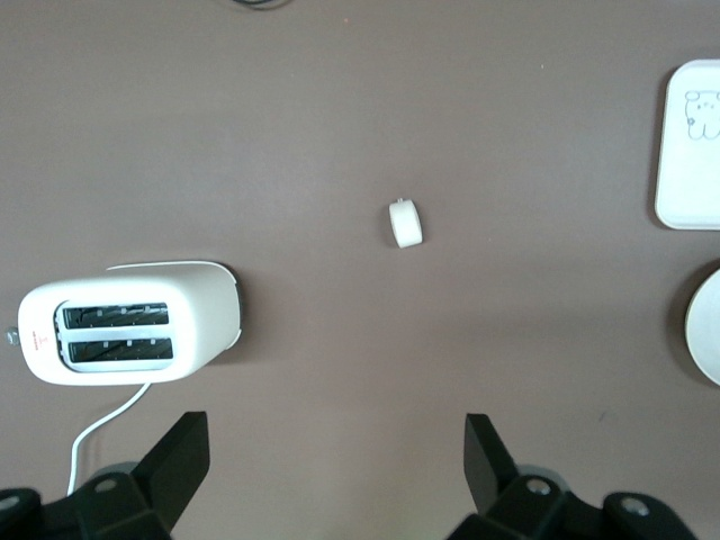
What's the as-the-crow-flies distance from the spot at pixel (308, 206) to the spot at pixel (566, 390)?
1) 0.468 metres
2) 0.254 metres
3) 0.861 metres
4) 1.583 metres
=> 1
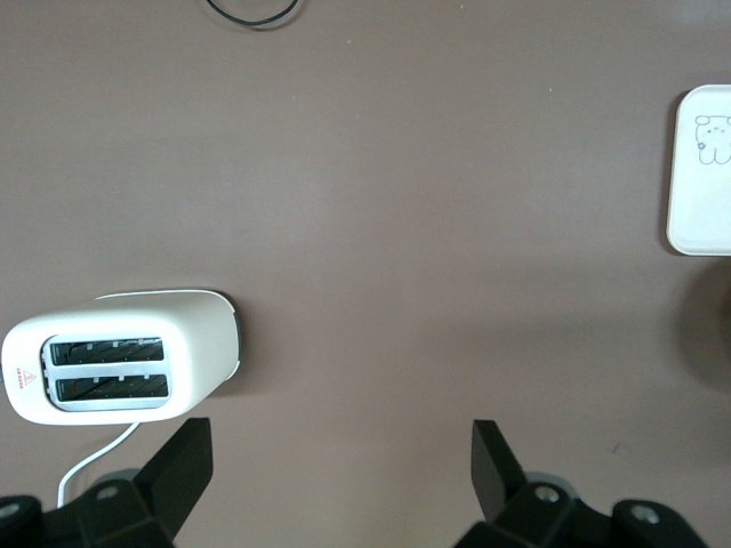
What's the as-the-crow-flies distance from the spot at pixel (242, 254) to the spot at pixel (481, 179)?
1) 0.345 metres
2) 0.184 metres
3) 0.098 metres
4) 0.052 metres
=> 1
